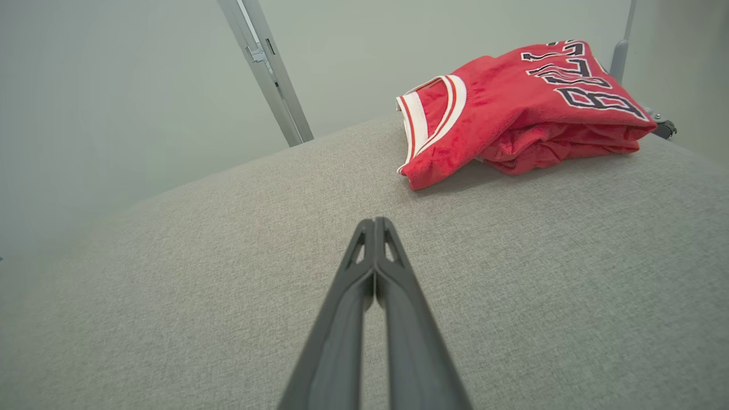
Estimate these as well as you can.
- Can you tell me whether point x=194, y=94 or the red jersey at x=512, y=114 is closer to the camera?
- Comparing how far point x=194, y=94 and the red jersey at x=512, y=114 are from the camera, the nearer is the red jersey at x=512, y=114.
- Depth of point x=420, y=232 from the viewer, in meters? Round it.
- Seen from the camera, point x=420, y=232 lies at a depth of 0.23 meters.
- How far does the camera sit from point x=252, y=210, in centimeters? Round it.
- The z-distance from the camera to point x=252, y=210 is 32 centimeters.
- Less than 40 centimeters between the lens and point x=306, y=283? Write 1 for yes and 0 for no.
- 1
